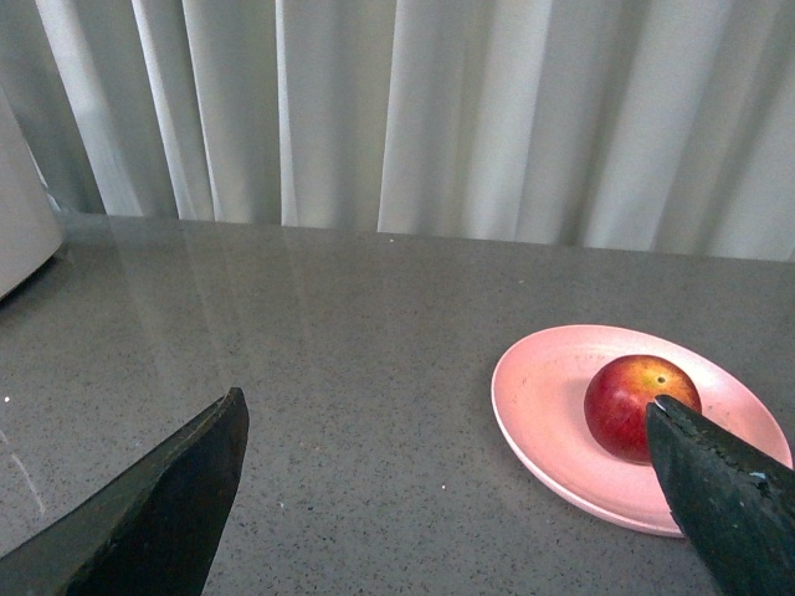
How far forward along the approach axis does the apple sit relative to the gripper's fingertips? Measure in cm. Format: JSON

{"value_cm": 20.6}

Still short of the plate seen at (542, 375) after the jaws advance 60 centimeters straight ahead? Format: JSON

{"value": false}

Left or right: where is the apple relative to the jaws? Format: JSON

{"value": "right"}

What is the lateral distance, with direction, from the gripper tips to the plate? Measure in cm. Format: JSON Count right as positive.

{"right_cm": 12.9}

